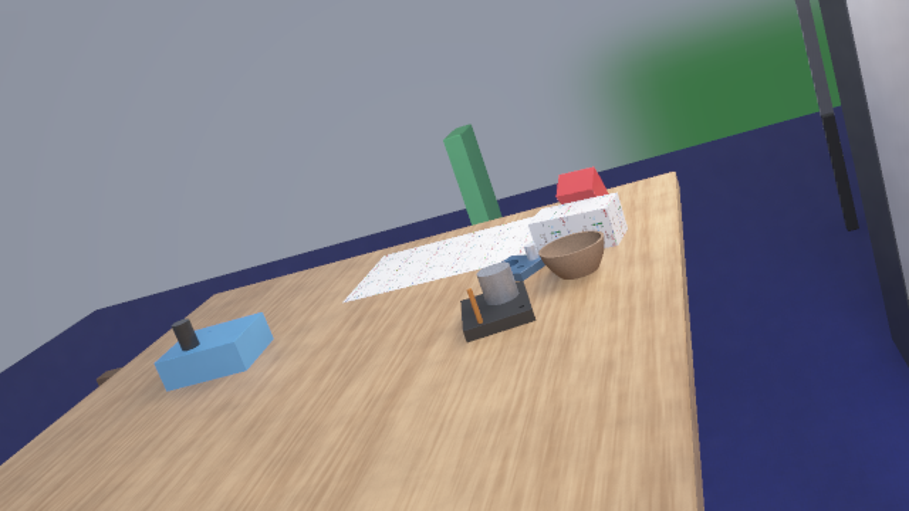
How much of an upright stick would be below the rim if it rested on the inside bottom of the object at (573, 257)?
3 cm
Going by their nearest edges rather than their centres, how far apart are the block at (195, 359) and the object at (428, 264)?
12 cm
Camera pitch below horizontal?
15 degrees
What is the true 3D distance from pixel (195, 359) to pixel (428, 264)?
38 cm
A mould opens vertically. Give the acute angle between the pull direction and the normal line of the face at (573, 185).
31 degrees
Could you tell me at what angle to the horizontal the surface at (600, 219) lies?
90 degrees
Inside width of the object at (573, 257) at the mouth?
8 cm
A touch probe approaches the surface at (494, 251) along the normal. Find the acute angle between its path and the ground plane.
90 degrees
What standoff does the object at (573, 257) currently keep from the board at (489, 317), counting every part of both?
3 cm
